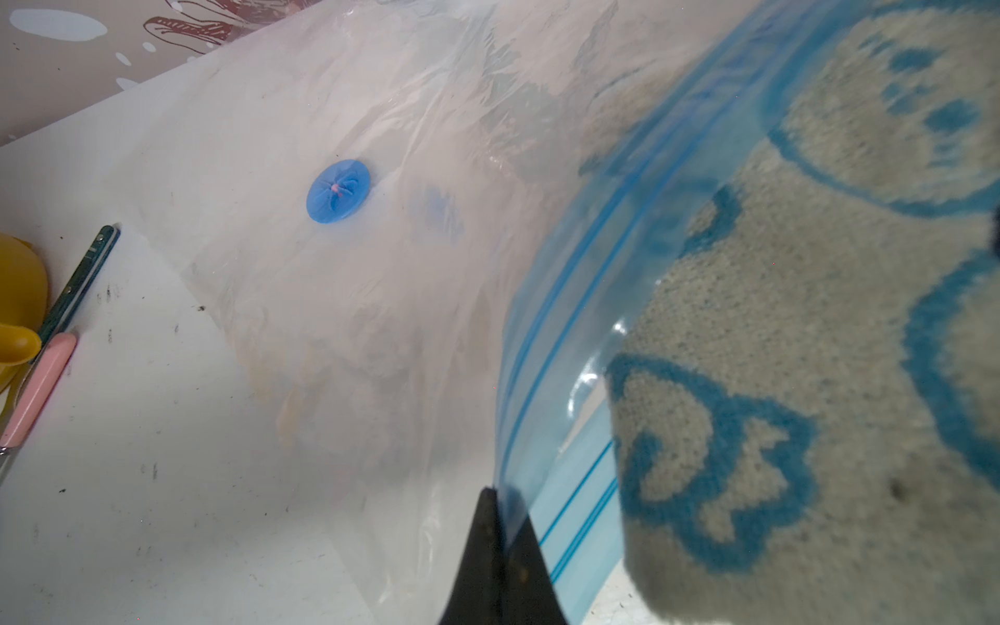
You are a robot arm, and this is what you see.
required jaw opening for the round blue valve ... 2.2 inches
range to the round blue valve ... 10.9 inches
